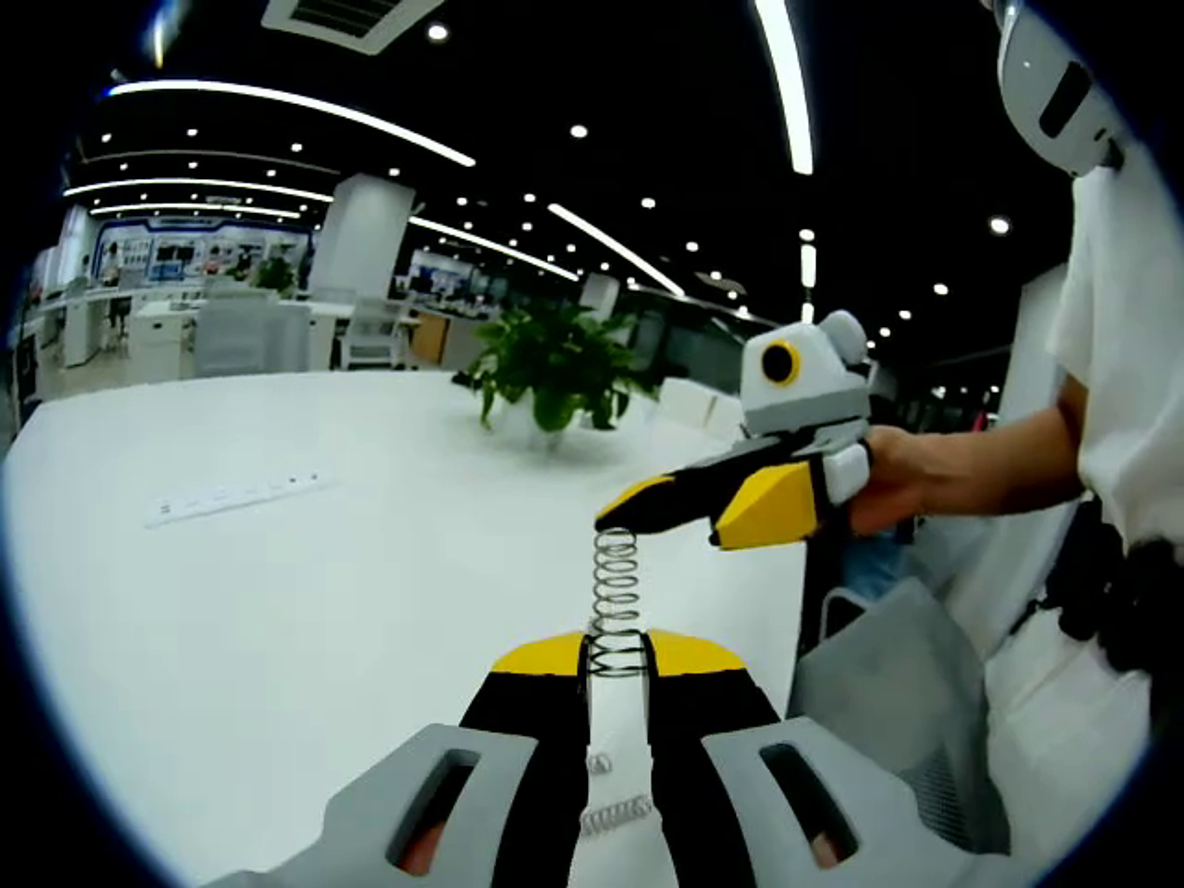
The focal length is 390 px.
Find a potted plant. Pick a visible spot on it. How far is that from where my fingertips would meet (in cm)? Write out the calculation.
Where the fingertips would meet: at (617, 634), depth ≈ 11.6 cm
Potted plant: at (552, 359), depth ≈ 65.1 cm
Ahead = object depth - fingertip depth = 65.1 - 11.6 = 53.5 cm
Right of the fingertips ≈ -9.5 cm
Down from the fingertips ≈ -21.4 cm
Distance = sqrt(ahead^2 + right^2 + down^2) = sqrt(53.5^2 + (-9.5)^2 + (-21.4)^2) = 58.4 cm
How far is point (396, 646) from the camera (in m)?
0.255
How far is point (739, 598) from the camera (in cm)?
47.3
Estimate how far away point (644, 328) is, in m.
5.768
